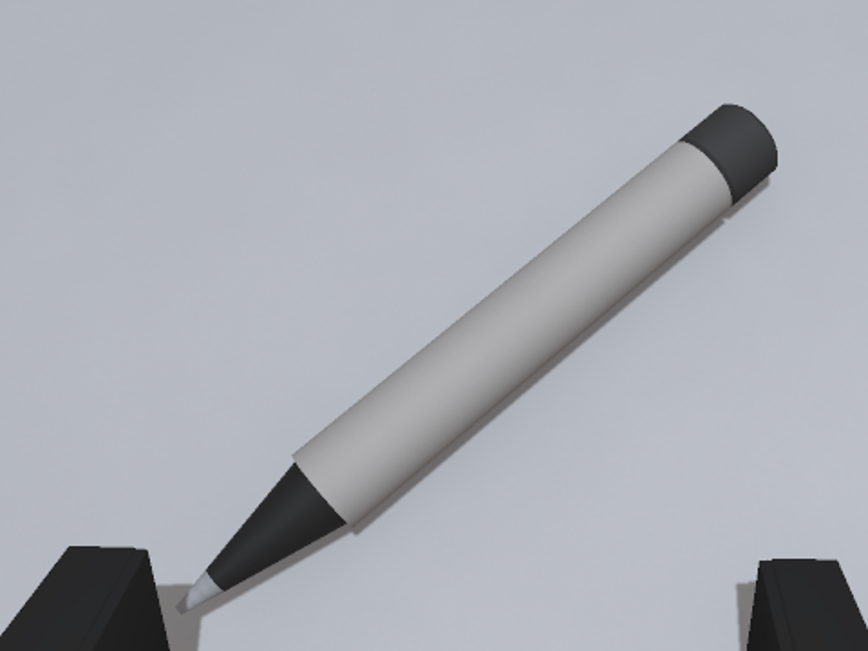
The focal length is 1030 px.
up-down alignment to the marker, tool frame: 1 inch up
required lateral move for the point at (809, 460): right
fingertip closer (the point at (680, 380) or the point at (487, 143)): the point at (680, 380)
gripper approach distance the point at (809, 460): 1 inch
